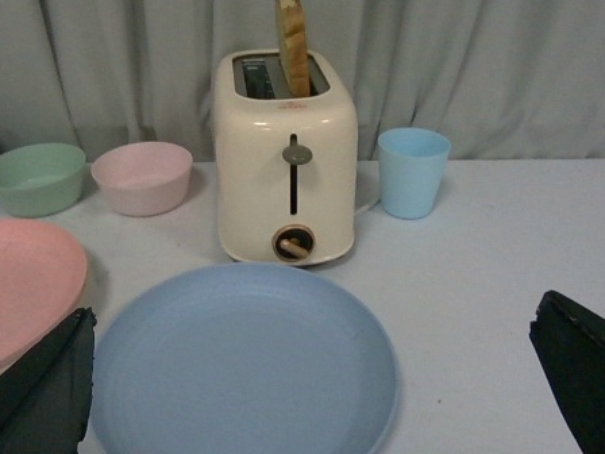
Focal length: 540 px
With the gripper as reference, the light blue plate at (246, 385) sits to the left.
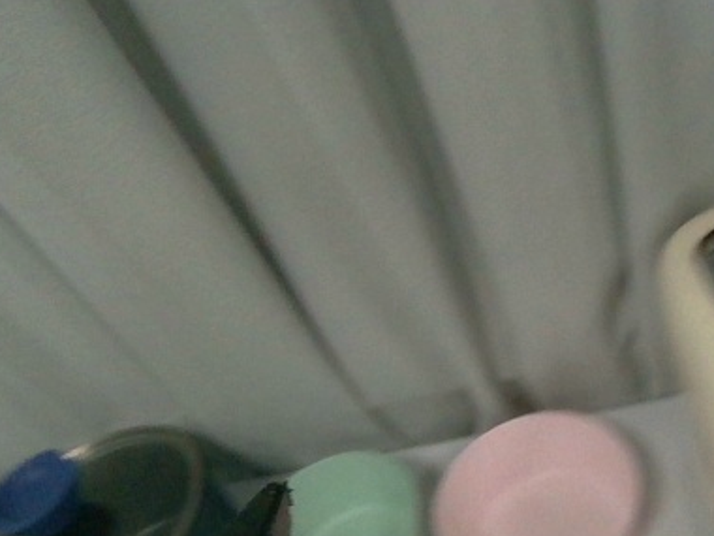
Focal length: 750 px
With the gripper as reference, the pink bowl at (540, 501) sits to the right.
